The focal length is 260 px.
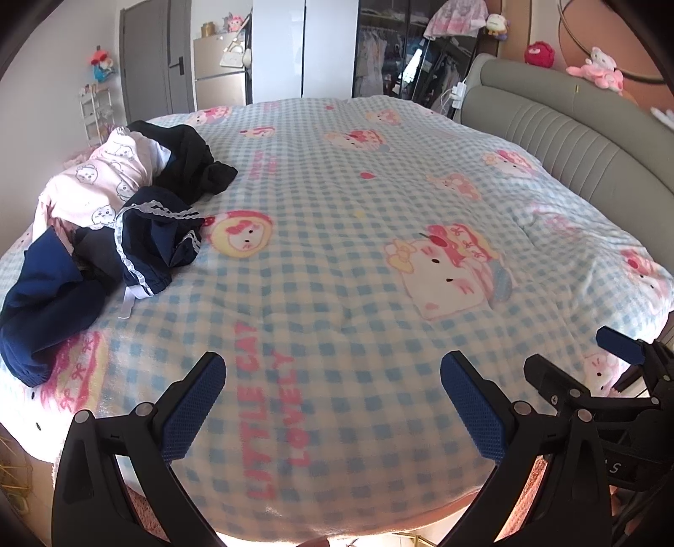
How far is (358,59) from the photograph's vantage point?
1.451 m

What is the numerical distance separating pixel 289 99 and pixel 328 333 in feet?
3.548

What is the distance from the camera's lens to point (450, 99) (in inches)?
45.25

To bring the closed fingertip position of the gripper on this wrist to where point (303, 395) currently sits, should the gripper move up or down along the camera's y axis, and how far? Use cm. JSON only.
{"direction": "down", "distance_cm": 6.9}

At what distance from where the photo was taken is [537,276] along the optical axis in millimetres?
344

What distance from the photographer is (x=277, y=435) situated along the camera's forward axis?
186 millimetres

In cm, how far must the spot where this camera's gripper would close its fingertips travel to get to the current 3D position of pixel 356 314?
15.4

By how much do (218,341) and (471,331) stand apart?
278 mm

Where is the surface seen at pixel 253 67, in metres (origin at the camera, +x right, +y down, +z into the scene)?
(-0.580, -1.602, 1.411)

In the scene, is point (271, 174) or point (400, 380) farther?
point (271, 174)

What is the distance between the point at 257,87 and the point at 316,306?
2045 mm

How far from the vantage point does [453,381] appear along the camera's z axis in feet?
0.301

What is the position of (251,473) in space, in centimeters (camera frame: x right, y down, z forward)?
(-6.5, 15.9, 16.0)

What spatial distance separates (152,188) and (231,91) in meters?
1.990

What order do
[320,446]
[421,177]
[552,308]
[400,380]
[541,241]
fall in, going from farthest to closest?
[421,177], [541,241], [552,308], [400,380], [320,446]

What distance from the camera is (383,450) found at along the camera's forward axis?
0.600 feet

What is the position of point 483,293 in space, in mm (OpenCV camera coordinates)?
(212, 20, 314)

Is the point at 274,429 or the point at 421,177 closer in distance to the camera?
the point at 274,429

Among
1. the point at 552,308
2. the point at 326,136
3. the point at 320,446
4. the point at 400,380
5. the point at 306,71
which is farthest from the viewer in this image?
the point at 306,71

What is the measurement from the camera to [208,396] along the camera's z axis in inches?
3.40

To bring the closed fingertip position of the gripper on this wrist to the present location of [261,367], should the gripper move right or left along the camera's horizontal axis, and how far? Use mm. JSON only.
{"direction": "left", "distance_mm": 65}

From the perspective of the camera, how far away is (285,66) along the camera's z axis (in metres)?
1.435

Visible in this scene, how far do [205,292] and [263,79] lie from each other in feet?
6.544

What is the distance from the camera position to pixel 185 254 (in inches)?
12.19

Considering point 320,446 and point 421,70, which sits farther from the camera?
point 421,70

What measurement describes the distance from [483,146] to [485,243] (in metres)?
0.540

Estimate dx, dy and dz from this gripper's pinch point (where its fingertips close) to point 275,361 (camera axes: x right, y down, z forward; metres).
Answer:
(-0.053, 0.044, 0.105)
